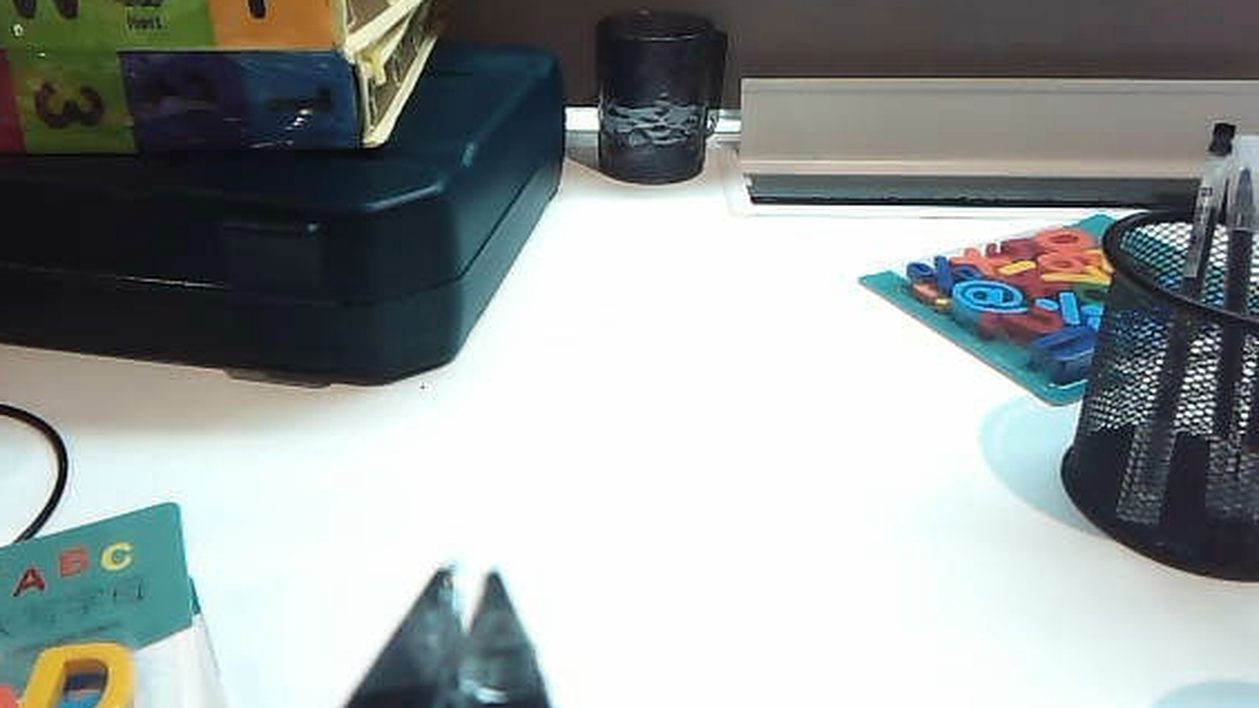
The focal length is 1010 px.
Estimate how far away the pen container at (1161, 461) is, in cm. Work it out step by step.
Actual size ≈ 12.1 cm
Edge pixels: (1160, 213), (1160, 561)
Size in the image = 561 − 213 = 348 px
Distance from the camera = focal length × actual size / size in the image = 1010 × 12.1 / 348 = 35.1 cm
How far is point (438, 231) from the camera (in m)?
0.437
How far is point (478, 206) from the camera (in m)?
0.475
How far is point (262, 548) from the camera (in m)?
0.358
